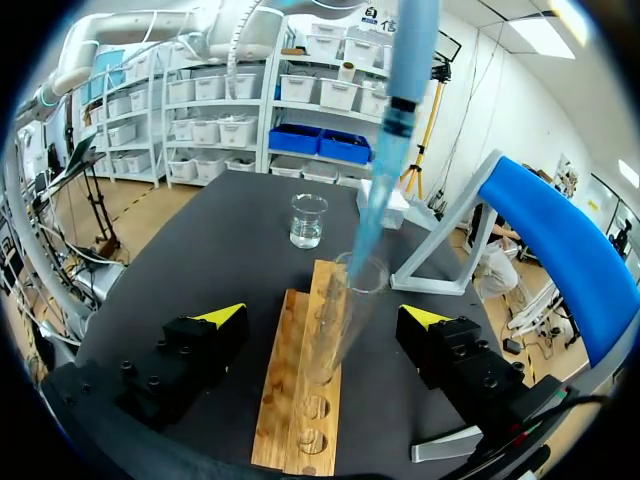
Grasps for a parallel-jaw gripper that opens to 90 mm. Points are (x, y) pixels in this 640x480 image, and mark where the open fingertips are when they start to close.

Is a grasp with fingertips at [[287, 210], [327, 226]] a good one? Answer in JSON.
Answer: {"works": true}

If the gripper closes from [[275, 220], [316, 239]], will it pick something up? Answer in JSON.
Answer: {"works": false, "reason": "slips"}

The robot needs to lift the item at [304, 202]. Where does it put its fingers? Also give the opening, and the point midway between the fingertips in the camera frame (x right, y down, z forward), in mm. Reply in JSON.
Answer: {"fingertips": [[284, 214], [330, 221]], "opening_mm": 84, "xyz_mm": [-30, -28, 383]}

